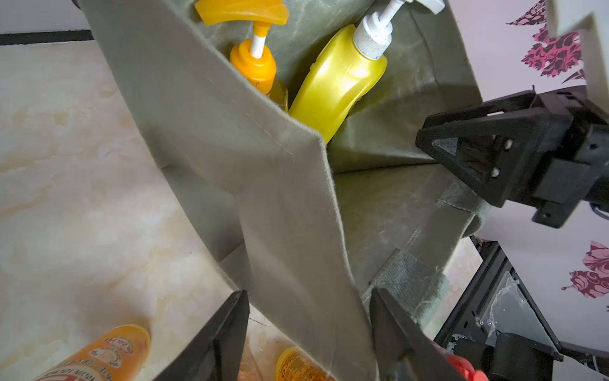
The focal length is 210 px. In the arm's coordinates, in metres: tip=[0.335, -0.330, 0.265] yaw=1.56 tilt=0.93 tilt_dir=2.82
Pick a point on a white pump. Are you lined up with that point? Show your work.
White pump: pixel (373, 32)
Where the gripper would land if lowered vertically: (240, 287)
Gap right in the picture: about 0.067 m
Gap up in the picture: about 0.210 m
Picture right, in the arm's axes = (cos(yaw), sin(yaw)) = (cos(1.56), sin(1.56)) = (0.011, 1.000)
Picture up, in the arm's axes = (-sin(yaw), cos(yaw)) = (-1.000, 0.011)
Move = gap right * picture right + gap up * picture up = 0.067 * (0.011, 1.000) + 0.210 * (-1.000, 0.011) = (-0.209, 0.069) m
New position = tip + move = (0.335, -0.330) + (-0.209, 0.069) = (0.126, -0.261) m
Distance to move = sqrt((-0.209)^2 + 0.069^2) = 0.220 m
Lined up (within 0.02 m)? 0.220 >= 0.02, so no
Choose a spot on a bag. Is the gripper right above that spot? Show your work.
Bag: pixel (219, 111)
Where the gripper would land if lowered vertically: (240, 287)
Gap right in the picture: about -0.049 m
Gap up in the picture: about 0.070 m
Picture right, in the arm's axes = (cos(yaw), sin(yaw)) = (cos(1.56), sin(1.56)) = (0.011, 1.000)
Picture up, in the arm's axes = (-sin(yaw), cos(yaw)) = (-1.000, 0.011)
Move = gap right * picture right + gap up * picture up = -0.049 * (0.011, 1.000) + 0.070 * (-1.000, 0.011) = (-0.071, -0.048) m
New position = tip + move = (0.335, -0.330) + (-0.071, -0.048) = (0.264, -0.378) m
Distance to move = sqrt((-0.071)^2 + (-0.048)^2) = 0.086 m
Lined up (within 0.02 m)? 0.086 >= 0.02, so no
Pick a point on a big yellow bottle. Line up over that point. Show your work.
Big yellow bottle: pixel (347, 69)
Where the gripper would land if lowered vertically: (240, 287)
Gap right in the picture: about 0.061 m
Gap up in the picture: about 0.202 m
Picture right, in the arm's axes = (cos(yaw), sin(yaw)) = (cos(1.56), sin(1.56)) = (0.011, 1.000)
Picture up, in the arm's axes = (-sin(yaw), cos(yaw)) = (-1.000, 0.011)
Move = gap right * picture right + gap up * picture up = 0.061 * (0.011, 1.000) + 0.202 * (-1.000, 0.011) = (-0.201, 0.063) m
New position = tip + move = (0.335, -0.330) + (-0.201, 0.063) = (0.134, -0.267) m
Distance to move = sqrt((-0.201)^2 + 0.063^2) = 0.211 m
Already lined up (within 0.02 m)? 0.211 >= 0.02, so no
